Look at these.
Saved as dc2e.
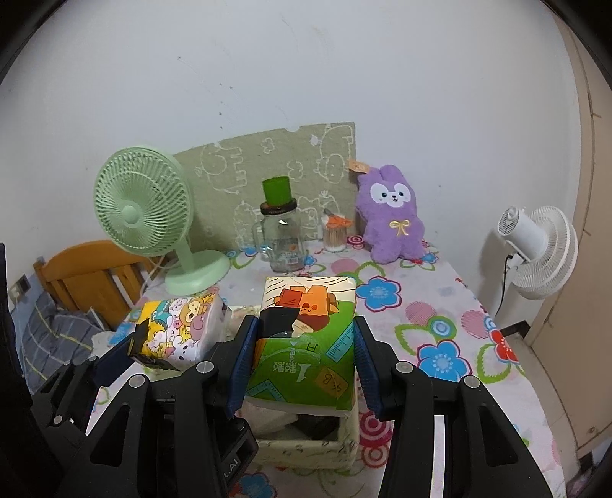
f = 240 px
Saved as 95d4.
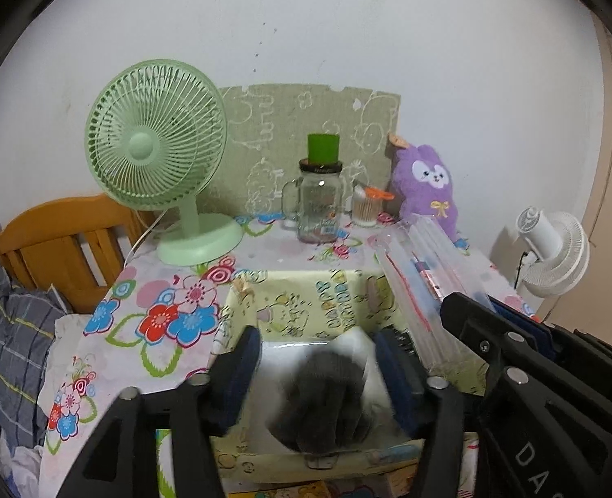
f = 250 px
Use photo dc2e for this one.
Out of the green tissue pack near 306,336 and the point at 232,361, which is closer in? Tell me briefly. I'd say the point at 232,361.
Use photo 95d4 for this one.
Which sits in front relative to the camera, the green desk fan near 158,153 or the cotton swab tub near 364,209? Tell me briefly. The green desk fan is closer to the camera.
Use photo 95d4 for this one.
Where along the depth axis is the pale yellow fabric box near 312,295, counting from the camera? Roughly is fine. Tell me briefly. Close to 22 cm.
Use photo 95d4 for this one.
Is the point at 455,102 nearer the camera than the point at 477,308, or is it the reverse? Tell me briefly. I'd say the point at 477,308.
